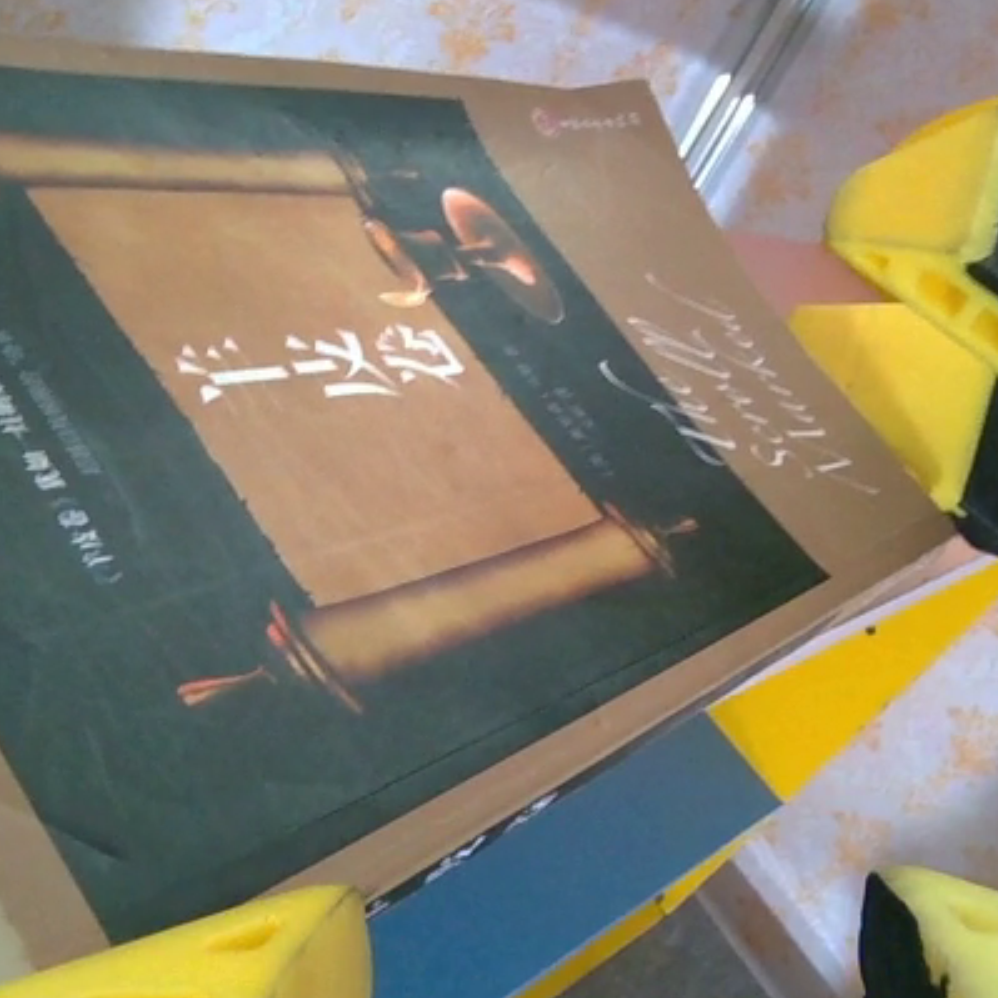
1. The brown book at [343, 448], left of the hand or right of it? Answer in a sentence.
Compared with the jaws, the brown book at [343, 448] is off to the left.
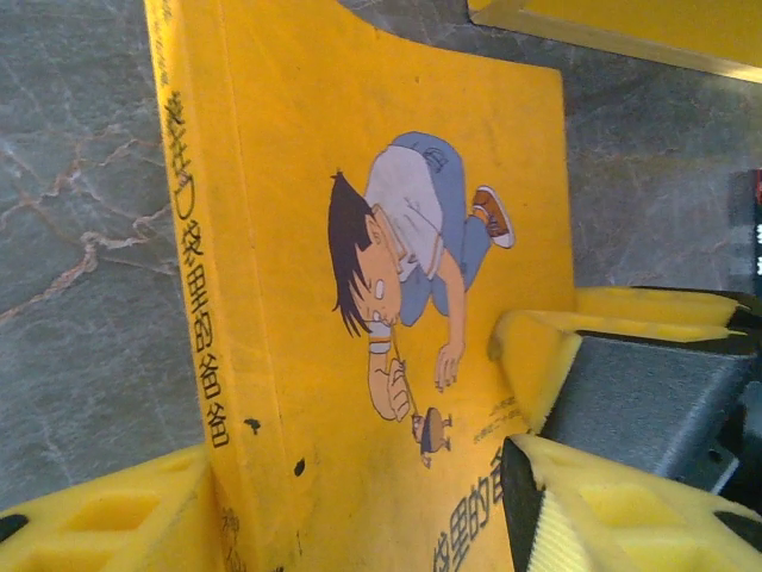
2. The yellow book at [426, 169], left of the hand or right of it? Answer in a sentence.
Compared with the jaws, the yellow book at [426, 169] is off to the right.
